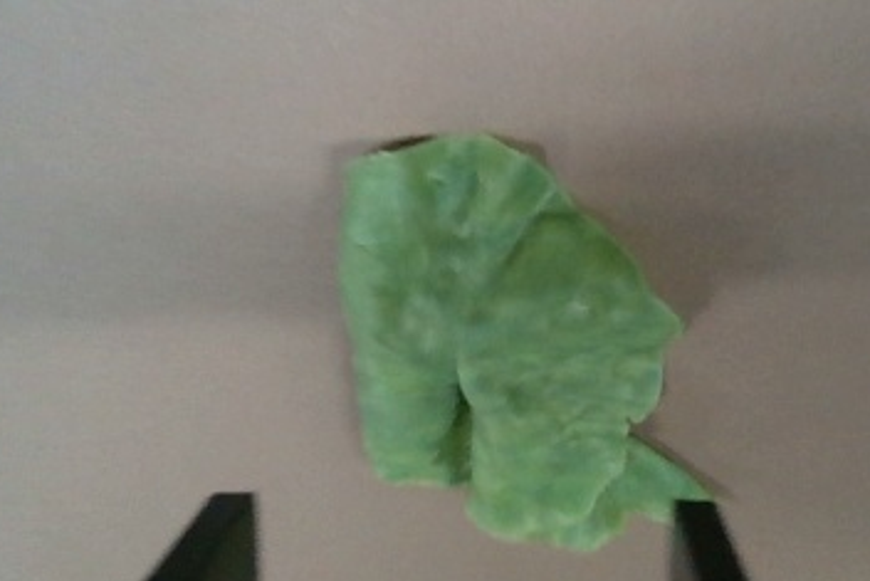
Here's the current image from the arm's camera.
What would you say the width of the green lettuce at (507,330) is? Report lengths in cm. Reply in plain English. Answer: The green lettuce at (507,330): about 8.4 centimetres.
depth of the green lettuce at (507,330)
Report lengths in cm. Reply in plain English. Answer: It's 23.5 centimetres away.
